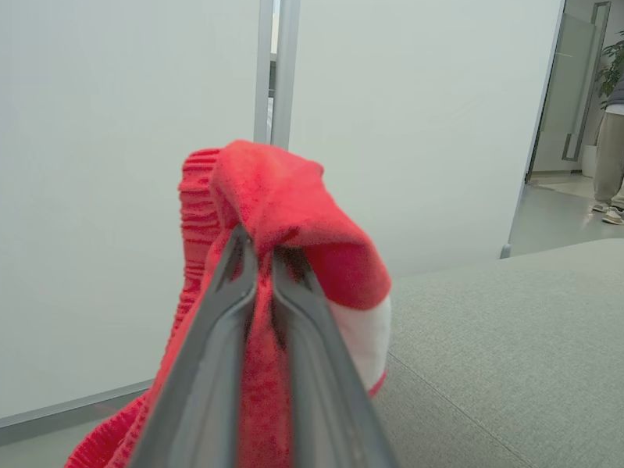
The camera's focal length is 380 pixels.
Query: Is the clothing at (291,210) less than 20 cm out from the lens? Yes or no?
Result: Yes
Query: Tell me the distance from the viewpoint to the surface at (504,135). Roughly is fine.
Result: Approx. 124 cm
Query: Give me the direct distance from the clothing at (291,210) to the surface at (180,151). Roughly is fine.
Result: Approx. 65 cm
